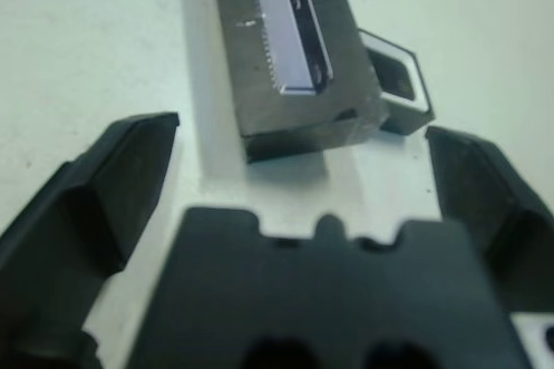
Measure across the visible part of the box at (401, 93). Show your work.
Real span ≈ 5.3 cm
Edges: (389, 43), (411, 133)
Span in the image = √((411 - 389)² + (133 - 43)²) = 93 px
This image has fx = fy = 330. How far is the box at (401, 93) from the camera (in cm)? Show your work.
Distance from the camera = focal length × real span / span in the image = 330 × 5.3 / 93 = 18.8 cm
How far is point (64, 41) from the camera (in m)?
0.114
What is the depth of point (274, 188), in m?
0.134
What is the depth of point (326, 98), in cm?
12.2
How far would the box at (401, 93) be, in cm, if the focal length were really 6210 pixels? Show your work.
Distance from the camera = focal length × real span / span in the image = 6210 × 5.3 / 93 = 353.9 cm
